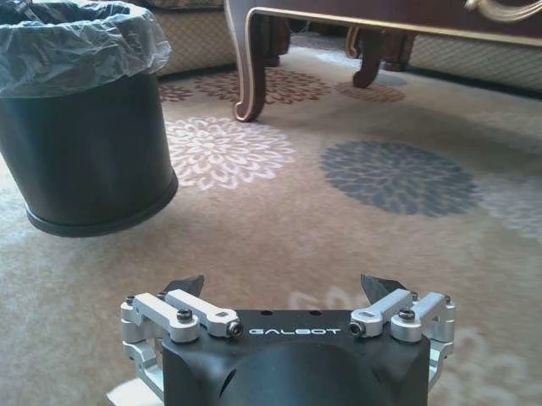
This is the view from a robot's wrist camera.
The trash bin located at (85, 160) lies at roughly 396 mm from the camera.
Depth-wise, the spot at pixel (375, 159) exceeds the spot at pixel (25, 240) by 318 mm.
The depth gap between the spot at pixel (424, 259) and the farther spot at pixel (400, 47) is 1146 mm.
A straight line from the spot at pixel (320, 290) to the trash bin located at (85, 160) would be 353 mm long.
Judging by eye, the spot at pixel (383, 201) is 684 mm from the camera.
